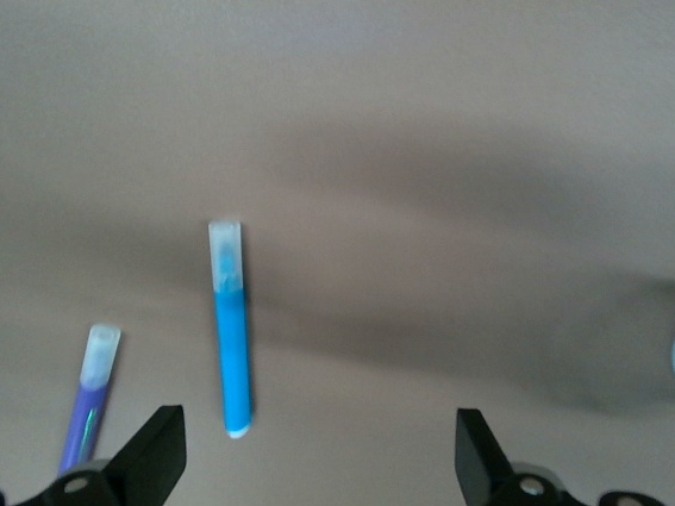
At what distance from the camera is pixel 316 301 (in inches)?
9.85

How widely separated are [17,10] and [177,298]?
0.149 meters

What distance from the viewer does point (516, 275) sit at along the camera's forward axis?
23.7 centimetres

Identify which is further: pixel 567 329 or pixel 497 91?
pixel 567 329

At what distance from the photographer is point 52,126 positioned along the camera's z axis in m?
0.222

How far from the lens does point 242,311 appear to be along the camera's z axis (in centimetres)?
24.9

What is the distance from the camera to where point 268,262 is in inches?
9.55

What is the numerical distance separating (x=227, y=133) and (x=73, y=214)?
0.093m

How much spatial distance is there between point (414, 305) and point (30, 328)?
218 mm

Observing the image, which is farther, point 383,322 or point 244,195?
point 383,322

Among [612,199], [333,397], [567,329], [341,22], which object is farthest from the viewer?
[333,397]

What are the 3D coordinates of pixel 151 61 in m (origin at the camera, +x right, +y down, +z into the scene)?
(-0.083, -0.086, 0.208)

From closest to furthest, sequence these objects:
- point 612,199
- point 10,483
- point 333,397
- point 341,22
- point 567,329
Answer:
point 341,22, point 612,199, point 567,329, point 333,397, point 10,483

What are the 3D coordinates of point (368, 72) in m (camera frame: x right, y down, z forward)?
(0.014, -0.080, 0.204)

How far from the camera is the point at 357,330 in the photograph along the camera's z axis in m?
0.255

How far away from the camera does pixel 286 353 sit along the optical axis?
264 mm

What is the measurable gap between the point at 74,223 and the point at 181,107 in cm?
8.6

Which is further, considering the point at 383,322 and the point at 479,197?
the point at 383,322

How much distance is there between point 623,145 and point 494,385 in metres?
0.145

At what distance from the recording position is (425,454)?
0.941 feet

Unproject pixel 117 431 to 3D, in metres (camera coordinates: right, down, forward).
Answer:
(-0.139, 0.113, 0.294)

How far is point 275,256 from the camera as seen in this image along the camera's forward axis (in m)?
0.241

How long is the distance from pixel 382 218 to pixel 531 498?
150 millimetres
